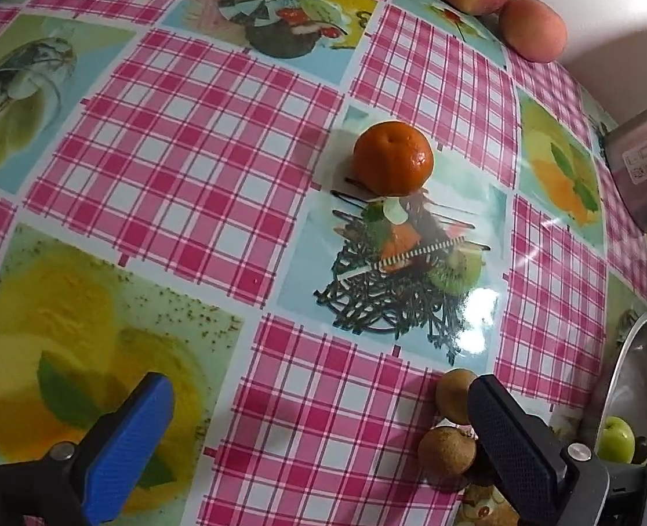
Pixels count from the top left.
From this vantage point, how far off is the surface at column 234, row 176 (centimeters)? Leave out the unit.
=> 15.4
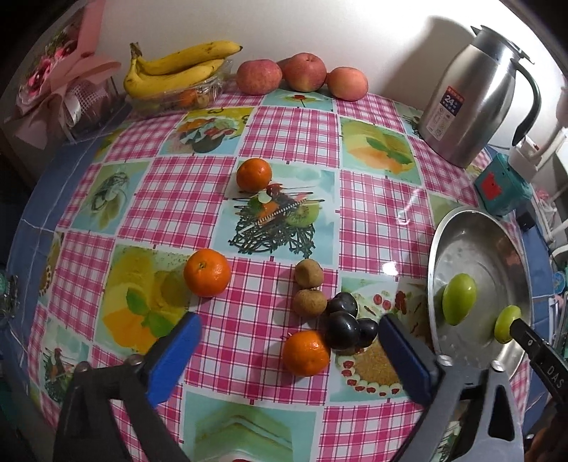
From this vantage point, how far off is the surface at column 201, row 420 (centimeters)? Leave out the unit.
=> 13.7
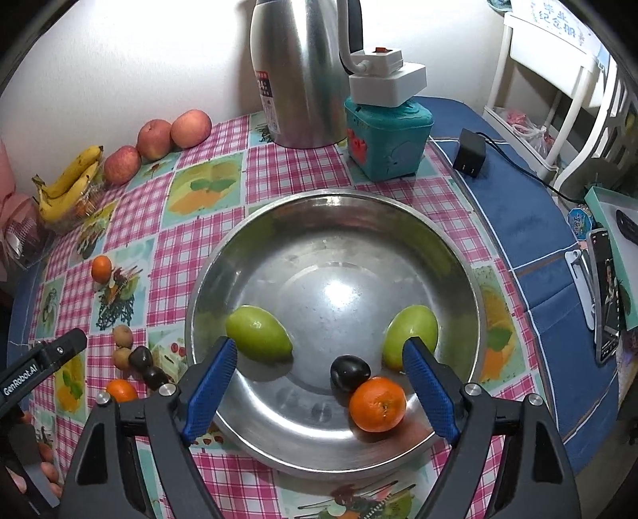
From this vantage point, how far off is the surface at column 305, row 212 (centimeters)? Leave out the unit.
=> 22.4
